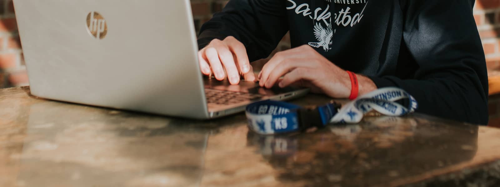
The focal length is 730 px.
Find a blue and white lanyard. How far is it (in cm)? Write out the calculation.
Position in the image: (327, 112)
Edge pixels: (249, 122), (415, 101)
Apparent size = sqrt((415 - 249)**2 + (122 - 101)**2) = 167 px
Actual size ~ 27.0 cm
Distance from the camera = focal length * actual size / apparent size = 730 * 27.0 / 167 = 118.0 cm
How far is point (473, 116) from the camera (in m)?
1.525
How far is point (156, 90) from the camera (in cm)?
122.6
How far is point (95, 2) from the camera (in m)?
1.240
